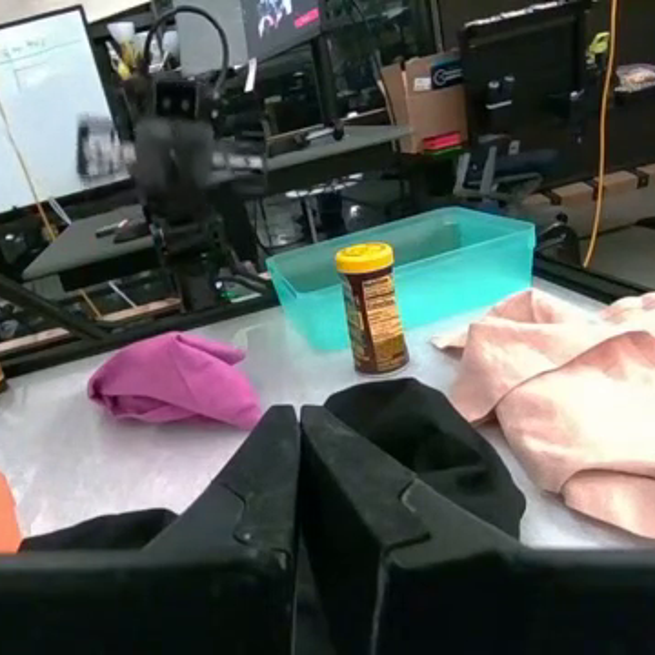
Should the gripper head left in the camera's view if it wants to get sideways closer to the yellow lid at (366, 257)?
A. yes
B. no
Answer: B
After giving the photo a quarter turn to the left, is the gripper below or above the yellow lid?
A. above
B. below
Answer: B
